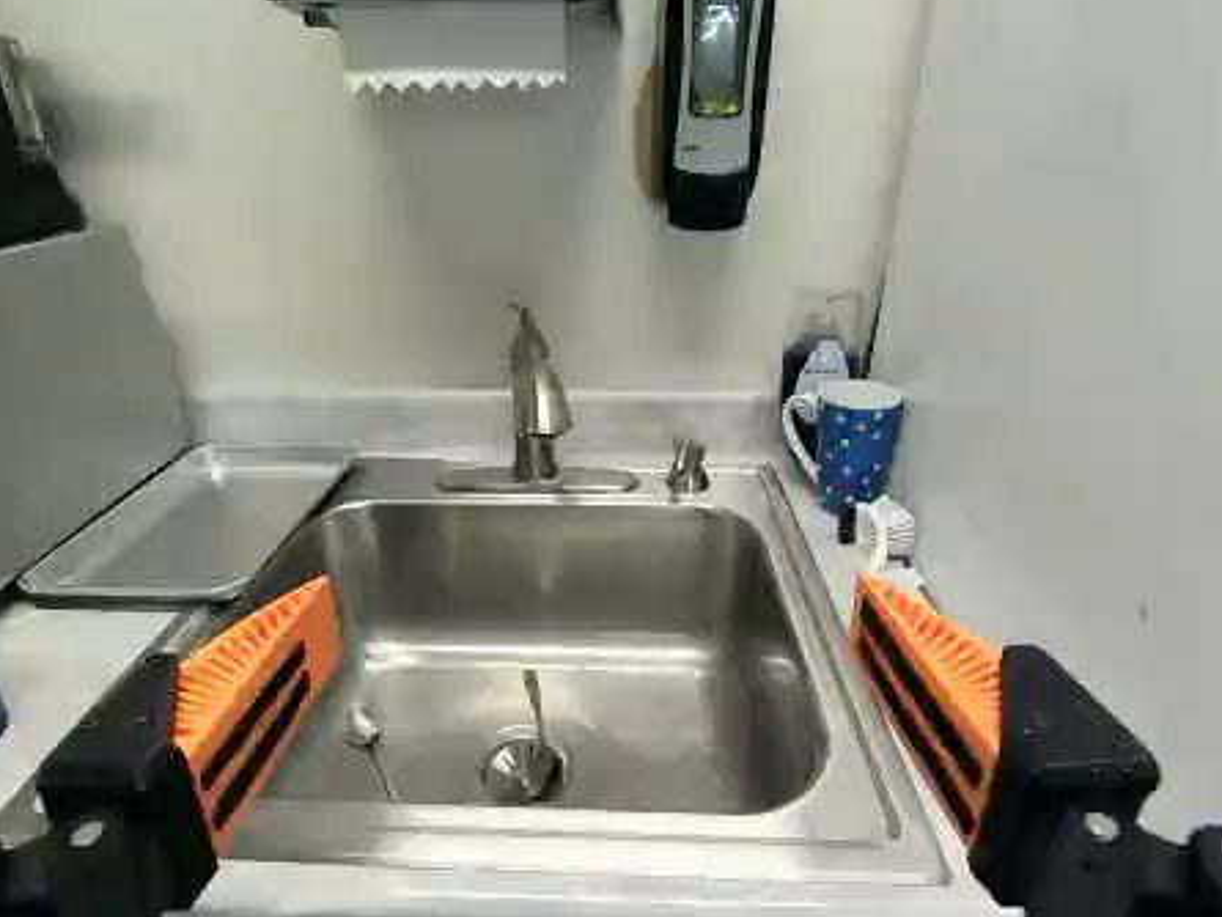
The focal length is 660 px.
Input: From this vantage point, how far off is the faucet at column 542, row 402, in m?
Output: The depth is 0.619 meters.
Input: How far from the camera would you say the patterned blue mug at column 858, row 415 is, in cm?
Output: 69.9 centimeters from the camera.
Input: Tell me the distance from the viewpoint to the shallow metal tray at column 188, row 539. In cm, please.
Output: I'd say 74.5 centimeters.
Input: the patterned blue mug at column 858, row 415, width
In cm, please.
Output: Something like 12.1 centimeters.
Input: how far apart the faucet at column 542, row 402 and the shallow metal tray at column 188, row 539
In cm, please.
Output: Best guess: 45.6 centimeters.
